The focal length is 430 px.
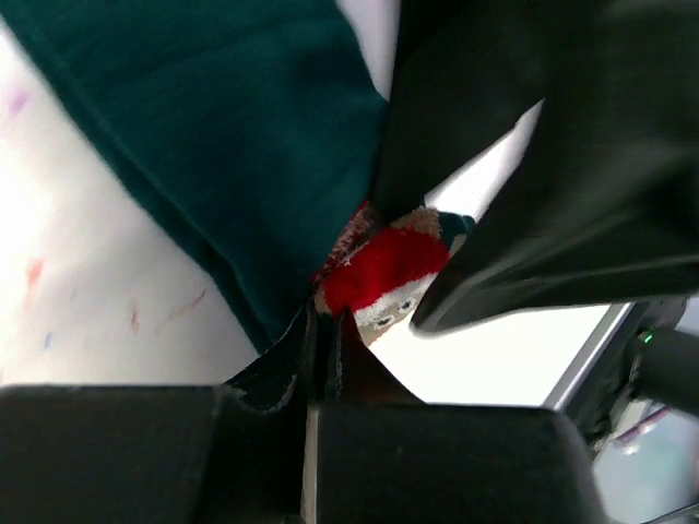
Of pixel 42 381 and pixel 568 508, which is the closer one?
pixel 568 508

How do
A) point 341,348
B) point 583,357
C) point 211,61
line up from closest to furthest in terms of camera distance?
point 341,348
point 211,61
point 583,357

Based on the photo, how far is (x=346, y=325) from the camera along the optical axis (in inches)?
4.77

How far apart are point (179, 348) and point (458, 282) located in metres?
0.09

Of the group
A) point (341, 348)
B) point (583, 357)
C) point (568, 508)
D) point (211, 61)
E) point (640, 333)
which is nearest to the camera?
point (568, 508)

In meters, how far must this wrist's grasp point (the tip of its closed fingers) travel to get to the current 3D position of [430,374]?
0.08

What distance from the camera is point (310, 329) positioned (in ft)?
0.39

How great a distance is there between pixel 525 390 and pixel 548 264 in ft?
0.63

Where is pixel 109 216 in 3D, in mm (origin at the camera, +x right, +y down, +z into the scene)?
(-65, -13, 116)

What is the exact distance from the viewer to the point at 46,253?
10.9 centimetres

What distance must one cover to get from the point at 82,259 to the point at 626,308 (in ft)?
1.19

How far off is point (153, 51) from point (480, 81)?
89 mm

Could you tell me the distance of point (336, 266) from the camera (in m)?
0.14

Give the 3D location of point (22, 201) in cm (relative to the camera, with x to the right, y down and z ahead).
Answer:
(-8.0, -1.6, 10.4)

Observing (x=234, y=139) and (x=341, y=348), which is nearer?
(x=341, y=348)

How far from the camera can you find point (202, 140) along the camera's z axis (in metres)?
0.13

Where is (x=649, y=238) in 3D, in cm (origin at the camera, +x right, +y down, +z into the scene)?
(6.4, -0.6, 9.0)

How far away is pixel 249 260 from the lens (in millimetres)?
138

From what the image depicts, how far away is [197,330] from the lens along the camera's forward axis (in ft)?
0.45

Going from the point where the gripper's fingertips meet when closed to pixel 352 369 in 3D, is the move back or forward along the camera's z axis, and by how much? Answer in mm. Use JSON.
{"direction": "back", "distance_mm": 60}

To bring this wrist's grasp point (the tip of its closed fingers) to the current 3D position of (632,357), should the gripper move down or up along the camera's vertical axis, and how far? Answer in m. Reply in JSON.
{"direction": "down", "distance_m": 0.053}

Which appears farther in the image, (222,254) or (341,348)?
(222,254)

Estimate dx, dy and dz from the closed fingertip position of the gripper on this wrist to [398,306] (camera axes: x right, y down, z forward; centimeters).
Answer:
(2.4, -0.3, 0.1)

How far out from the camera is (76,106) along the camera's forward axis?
0.11m

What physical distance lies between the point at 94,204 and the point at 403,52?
0.09 meters

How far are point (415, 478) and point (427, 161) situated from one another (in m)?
0.12

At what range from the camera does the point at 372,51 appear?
155 mm
